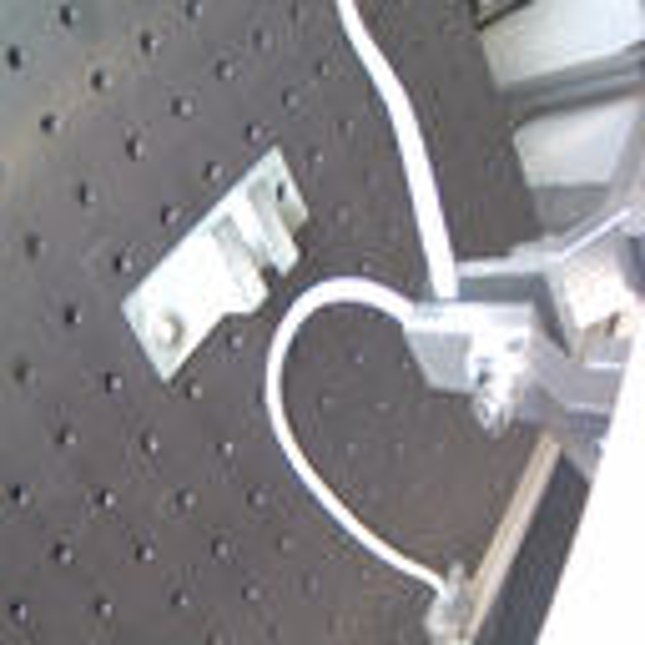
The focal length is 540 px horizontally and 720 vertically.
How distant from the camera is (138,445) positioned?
0.207 meters

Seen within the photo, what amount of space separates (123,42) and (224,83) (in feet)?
0.153

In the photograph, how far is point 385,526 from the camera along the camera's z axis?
0.947ft

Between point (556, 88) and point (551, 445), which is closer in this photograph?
point (551, 445)

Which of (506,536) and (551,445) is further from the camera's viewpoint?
(551,445)

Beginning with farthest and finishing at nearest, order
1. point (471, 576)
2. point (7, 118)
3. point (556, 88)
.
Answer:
point (556, 88) → point (471, 576) → point (7, 118)

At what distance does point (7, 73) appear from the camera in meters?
0.171

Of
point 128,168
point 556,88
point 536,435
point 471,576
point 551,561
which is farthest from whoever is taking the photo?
point 556,88

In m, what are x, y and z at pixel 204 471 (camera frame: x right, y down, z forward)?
(-0.050, 0.047, 0.224)

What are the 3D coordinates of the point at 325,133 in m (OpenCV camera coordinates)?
(0.003, -0.071, 0.256)

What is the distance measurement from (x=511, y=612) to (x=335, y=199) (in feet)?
1.205

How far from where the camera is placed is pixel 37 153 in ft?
0.589

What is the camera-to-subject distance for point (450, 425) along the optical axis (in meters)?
0.318

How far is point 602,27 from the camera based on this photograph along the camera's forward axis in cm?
56.4

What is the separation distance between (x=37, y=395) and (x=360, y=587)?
7.15 inches

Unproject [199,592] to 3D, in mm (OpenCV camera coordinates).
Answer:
(-53, 88, 223)

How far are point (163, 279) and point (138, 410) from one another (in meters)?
0.041

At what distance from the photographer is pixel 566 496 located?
0.498 m

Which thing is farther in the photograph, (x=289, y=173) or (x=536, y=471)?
(x=536, y=471)

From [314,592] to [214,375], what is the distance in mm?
102

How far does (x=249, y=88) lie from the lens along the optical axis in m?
0.232

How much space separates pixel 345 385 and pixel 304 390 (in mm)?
24

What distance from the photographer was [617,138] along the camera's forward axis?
620 mm
